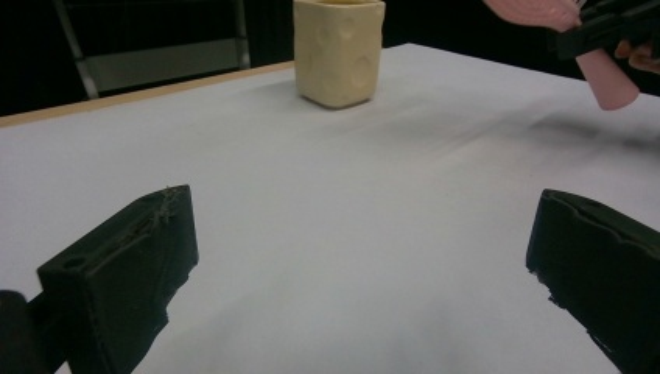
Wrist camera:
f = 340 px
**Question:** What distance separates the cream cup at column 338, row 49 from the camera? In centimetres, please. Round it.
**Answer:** Depth: 35 centimetres.

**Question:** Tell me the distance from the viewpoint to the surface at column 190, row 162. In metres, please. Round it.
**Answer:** It's about 0.29 metres away.

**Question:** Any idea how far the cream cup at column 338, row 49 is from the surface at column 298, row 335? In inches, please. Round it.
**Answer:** 11 inches

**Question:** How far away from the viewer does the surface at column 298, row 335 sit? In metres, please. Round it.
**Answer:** Maybe 0.16 metres.

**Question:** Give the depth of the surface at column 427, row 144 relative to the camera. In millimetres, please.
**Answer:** About 333 millimetres.

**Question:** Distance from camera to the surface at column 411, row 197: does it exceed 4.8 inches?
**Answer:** yep

